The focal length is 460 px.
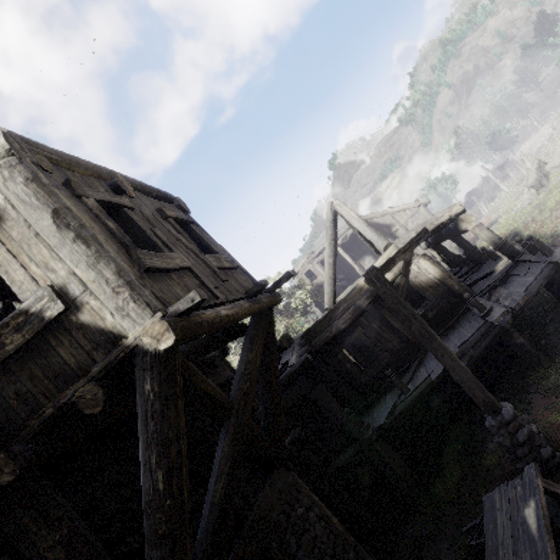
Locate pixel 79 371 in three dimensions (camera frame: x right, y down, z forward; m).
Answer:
(-2.03, 0.91, 5.08)

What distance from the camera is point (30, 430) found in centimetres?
506

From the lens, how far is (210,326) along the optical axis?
561 cm

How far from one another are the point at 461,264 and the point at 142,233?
19230 millimetres

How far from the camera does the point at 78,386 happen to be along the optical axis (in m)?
4.95

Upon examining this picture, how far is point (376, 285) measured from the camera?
8.76 m

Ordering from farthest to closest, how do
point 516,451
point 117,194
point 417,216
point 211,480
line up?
point 417,216 → point 516,451 → point 117,194 → point 211,480

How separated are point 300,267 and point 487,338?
26795mm

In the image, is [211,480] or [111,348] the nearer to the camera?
[111,348]

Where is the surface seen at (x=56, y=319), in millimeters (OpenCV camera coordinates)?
(-2283, 386, 5103)

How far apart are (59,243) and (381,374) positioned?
38.2 ft

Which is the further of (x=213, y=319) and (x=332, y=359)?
(x=332, y=359)

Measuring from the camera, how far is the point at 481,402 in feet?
27.6

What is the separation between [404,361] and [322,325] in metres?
2.85

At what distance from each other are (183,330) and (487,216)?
58.9 meters

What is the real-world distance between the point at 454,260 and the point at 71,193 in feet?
66.1

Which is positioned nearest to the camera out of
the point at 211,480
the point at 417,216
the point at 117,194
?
the point at 211,480

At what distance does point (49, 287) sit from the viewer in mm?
5027

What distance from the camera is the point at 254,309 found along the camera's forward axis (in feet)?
25.1

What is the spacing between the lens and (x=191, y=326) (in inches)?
200

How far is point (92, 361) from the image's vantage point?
5.04m

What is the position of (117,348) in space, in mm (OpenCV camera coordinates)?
(-1606, 663, 4890)

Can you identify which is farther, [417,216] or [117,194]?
[417,216]
